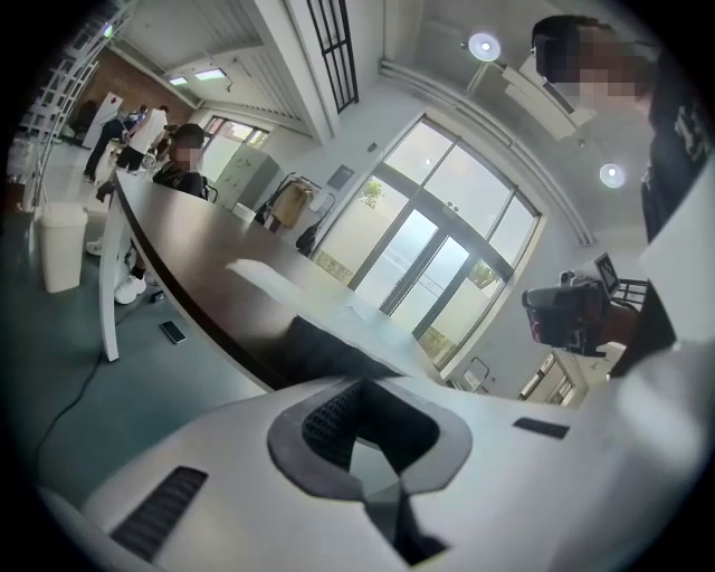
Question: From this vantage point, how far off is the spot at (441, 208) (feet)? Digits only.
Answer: 9.5

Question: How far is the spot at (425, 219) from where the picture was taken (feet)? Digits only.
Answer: 9.7

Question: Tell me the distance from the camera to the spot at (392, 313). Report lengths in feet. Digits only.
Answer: 10.4

